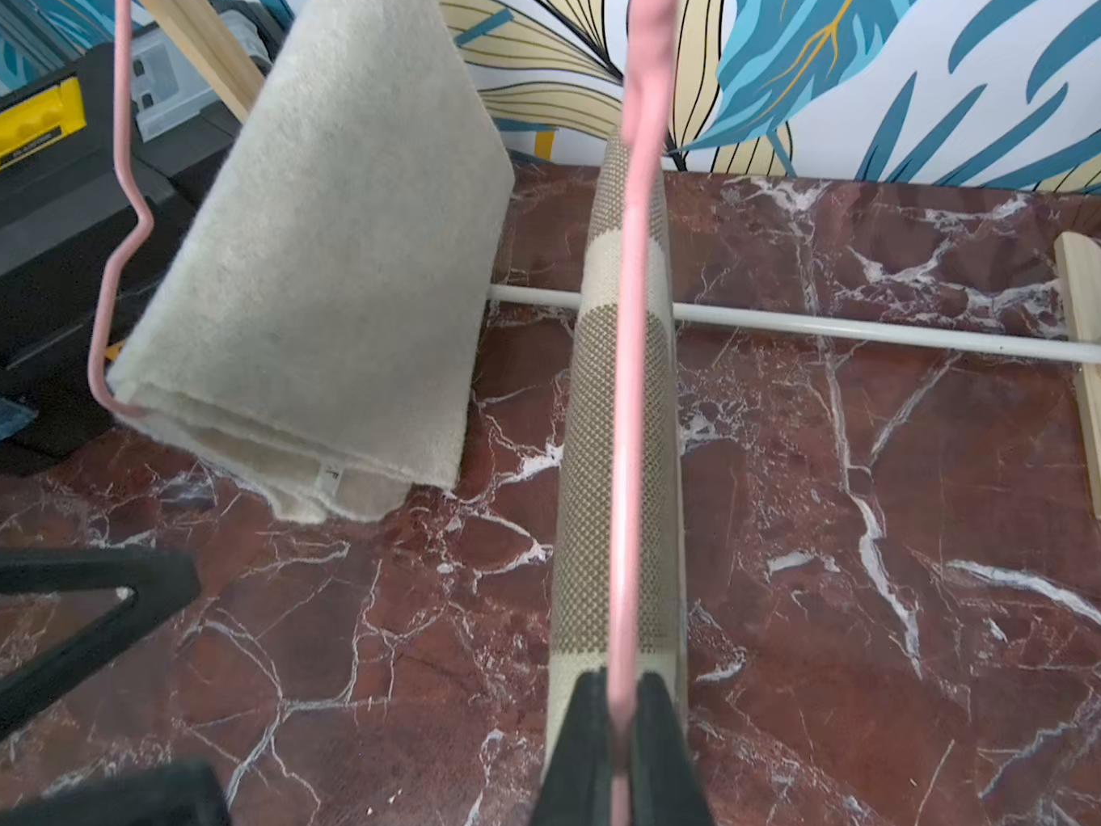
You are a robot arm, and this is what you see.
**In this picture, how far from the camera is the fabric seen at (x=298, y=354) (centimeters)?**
Estimated at 27.8 cm.

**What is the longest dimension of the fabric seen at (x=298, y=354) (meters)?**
It comes to about 0.292 m.

